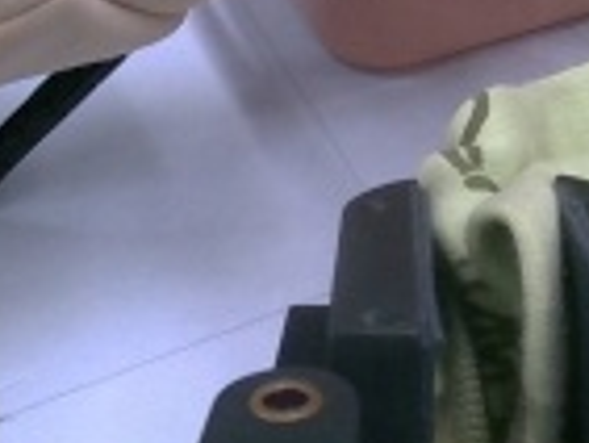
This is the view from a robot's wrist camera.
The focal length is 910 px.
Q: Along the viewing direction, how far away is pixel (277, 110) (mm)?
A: The depth is 291 mm.
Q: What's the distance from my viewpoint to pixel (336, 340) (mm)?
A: 76 mm.
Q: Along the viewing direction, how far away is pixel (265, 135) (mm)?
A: Roughly 283 mm.
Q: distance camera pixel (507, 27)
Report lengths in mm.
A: Maybe 289 mm.
